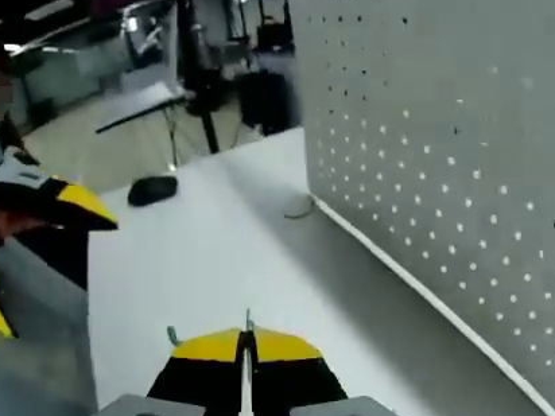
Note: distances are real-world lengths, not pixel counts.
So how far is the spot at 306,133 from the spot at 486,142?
around 24.8 centimeters
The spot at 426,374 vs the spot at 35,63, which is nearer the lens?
the spot at 426,374
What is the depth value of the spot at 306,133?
around 37.4 centimeters
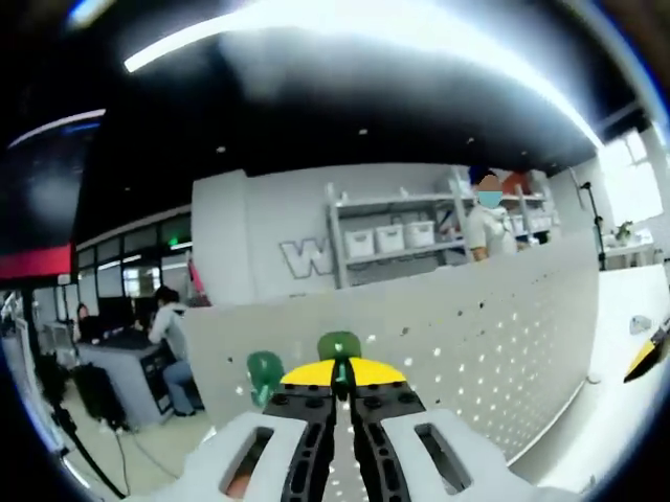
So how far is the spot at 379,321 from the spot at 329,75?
around 197.2 centimeters
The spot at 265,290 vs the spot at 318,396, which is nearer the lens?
the spot at 318,396
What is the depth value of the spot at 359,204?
around 220.9 centimeters
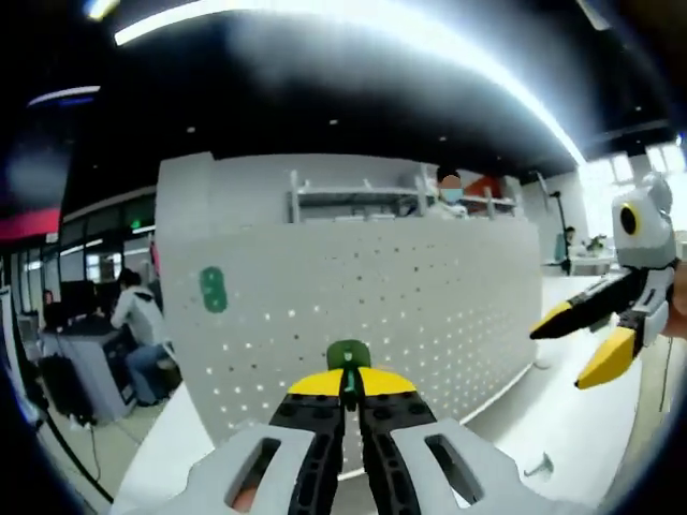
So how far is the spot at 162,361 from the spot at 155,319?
around 34.3 centimeters
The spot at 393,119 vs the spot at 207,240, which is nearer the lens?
the spot at 207,240
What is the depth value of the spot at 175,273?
around 18.3 centimeters
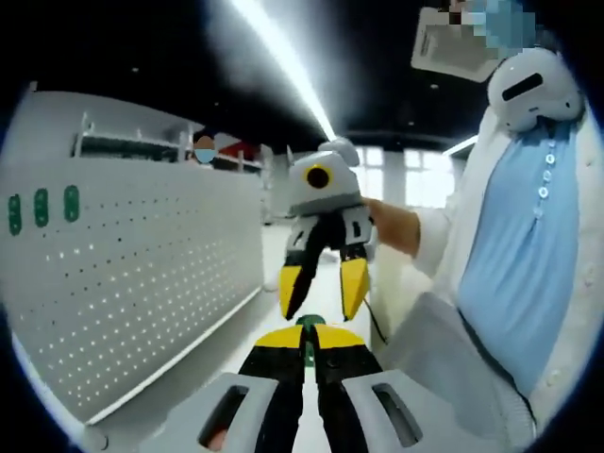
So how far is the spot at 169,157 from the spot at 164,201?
around 305.5 centimeters
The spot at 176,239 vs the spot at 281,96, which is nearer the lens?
the spot at 176,239
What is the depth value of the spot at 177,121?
around 250.1 centimeters
